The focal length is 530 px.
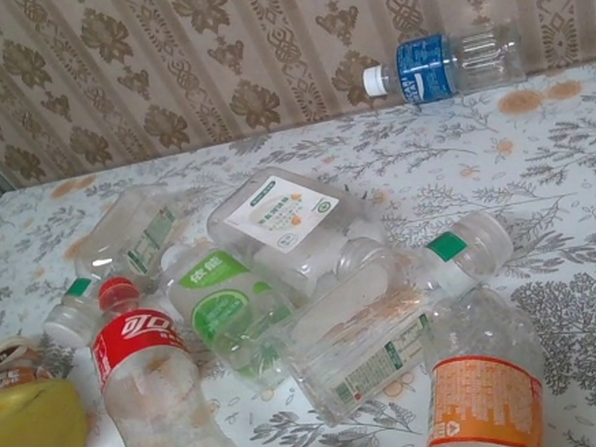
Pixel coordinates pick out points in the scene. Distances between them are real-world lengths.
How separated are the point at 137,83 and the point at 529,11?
1.553 ft

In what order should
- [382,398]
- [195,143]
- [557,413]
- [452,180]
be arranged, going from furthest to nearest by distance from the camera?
[195,143]
[452,180]
[382,398]
[557,413]

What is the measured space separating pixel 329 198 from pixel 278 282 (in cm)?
8.0

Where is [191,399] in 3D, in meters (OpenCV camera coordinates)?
(-0.066, 0.111, 0.345)

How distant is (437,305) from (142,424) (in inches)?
7.46

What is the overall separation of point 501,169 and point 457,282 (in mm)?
153

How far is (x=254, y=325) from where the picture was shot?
1.145 ft

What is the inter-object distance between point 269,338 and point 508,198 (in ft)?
0.69

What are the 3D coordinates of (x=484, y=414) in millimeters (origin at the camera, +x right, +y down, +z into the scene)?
(84, 86, 237)

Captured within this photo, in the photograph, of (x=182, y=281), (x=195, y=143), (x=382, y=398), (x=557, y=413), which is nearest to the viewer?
(x=557, y=413)

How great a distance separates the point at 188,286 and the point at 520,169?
0.908 ft

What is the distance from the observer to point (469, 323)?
0.28m

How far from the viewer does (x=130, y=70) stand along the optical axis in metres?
0.67

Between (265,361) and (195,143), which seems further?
(195,143)

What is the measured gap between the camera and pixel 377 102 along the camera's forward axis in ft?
1.95

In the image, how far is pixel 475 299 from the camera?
306mm

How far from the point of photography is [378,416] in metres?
0.32

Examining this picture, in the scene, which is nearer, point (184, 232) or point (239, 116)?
point (184, 232)

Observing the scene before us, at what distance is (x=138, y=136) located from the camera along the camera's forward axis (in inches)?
29.71

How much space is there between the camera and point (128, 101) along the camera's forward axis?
711mm

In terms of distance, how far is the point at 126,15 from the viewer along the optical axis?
620 millimetres

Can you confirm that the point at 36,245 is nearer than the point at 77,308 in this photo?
No

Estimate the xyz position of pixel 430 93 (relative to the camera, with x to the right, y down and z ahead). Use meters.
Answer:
(0.132, -0.130, 0.519)
